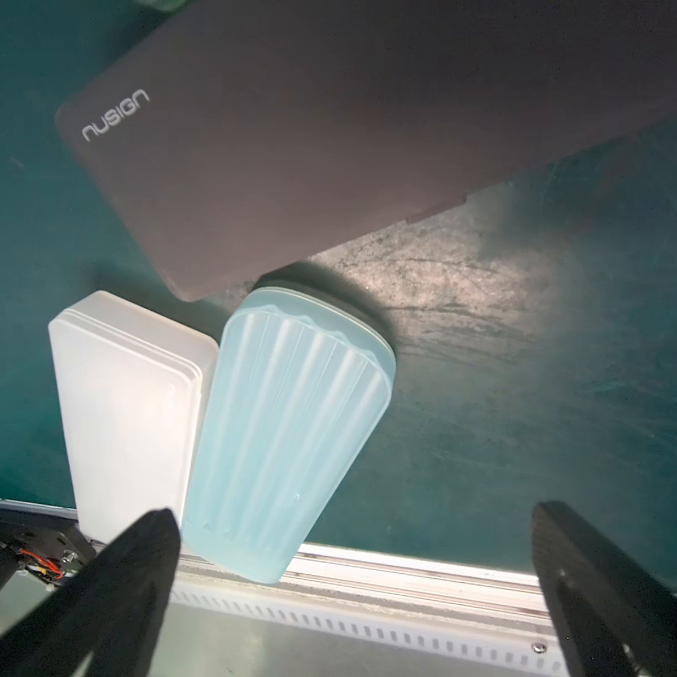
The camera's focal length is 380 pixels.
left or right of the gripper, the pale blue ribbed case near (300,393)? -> left
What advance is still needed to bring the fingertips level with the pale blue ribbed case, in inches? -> 2.8 in
